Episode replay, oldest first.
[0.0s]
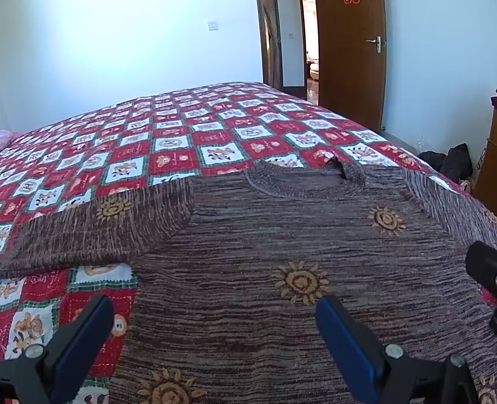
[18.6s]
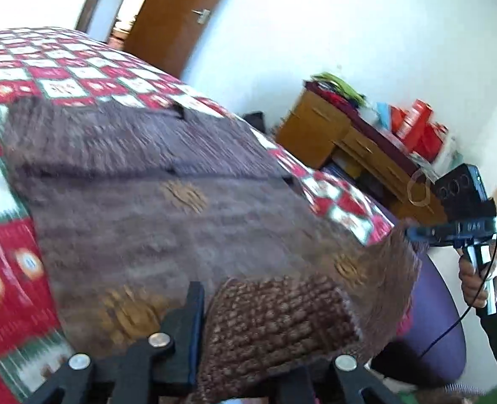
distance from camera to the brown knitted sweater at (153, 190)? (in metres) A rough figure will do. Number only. 0.27
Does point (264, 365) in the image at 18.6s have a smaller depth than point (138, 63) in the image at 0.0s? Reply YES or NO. YES
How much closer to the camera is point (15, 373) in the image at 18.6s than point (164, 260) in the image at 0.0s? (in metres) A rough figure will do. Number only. 0.19
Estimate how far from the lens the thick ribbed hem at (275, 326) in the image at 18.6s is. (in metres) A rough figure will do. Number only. 0.07
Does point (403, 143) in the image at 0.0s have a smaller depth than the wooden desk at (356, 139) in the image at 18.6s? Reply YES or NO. NO
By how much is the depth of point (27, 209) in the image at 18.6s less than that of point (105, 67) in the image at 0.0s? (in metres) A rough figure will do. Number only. 1.58
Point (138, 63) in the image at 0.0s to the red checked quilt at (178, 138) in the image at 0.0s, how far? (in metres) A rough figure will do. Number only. 1.81
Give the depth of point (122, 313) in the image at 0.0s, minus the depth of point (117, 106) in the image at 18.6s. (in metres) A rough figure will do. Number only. -0.16
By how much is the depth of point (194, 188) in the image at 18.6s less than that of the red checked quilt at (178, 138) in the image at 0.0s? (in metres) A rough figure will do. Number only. 0.27
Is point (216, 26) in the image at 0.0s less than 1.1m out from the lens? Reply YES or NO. NO
